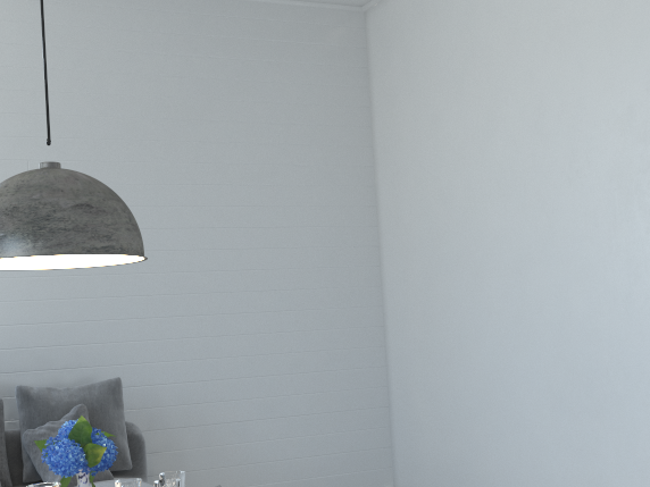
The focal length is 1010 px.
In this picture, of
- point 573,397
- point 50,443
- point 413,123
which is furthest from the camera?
point 413,123

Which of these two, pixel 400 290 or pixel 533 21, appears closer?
pixel 533 21

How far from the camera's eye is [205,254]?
22.5 feet

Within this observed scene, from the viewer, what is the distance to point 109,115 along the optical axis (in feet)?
21.9

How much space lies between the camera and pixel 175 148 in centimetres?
685

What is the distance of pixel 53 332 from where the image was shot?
6.38 metres

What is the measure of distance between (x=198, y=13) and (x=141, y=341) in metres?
2.29

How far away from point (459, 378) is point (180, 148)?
2.43 meters

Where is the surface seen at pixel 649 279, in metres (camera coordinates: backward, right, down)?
(-4.94, 1.60, 0.18)

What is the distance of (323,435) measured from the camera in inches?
279

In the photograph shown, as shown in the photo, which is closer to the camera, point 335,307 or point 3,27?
point 3,27

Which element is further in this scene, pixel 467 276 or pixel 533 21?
pixel 467 276

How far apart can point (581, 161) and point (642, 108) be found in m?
0.51

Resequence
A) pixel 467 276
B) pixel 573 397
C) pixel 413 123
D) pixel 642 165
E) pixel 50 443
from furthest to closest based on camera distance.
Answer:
1. pixel 413 123
2. pixel 467 276
3. pixel 573 397
4. pixel 642 165
5. pixel 50 443

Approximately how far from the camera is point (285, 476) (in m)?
6.94

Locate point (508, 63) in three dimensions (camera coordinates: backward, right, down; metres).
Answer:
(-5.97, 1.08, -1.06)

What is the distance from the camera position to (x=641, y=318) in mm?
4990

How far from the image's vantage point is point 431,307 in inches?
267

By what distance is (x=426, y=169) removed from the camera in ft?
22.4

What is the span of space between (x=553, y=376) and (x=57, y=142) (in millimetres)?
3429

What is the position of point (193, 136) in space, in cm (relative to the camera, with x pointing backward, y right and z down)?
(-692, -89, -72)

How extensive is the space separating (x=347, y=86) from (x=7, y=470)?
3.61 meters

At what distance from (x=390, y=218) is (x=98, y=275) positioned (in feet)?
6.93
